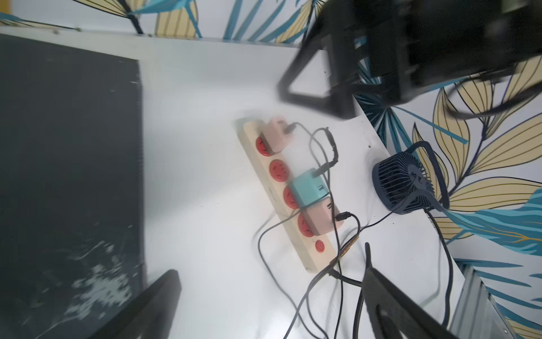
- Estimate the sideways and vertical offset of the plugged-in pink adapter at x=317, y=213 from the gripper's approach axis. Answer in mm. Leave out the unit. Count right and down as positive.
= [66, 87]
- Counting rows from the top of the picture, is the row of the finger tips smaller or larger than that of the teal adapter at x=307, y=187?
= larger
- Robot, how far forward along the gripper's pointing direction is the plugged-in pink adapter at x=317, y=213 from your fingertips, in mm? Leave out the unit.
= 151
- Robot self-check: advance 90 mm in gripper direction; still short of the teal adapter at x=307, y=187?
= yes
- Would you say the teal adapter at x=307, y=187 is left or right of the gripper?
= right
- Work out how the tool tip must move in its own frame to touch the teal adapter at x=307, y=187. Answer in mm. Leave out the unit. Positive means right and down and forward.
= [54, 57, 169]
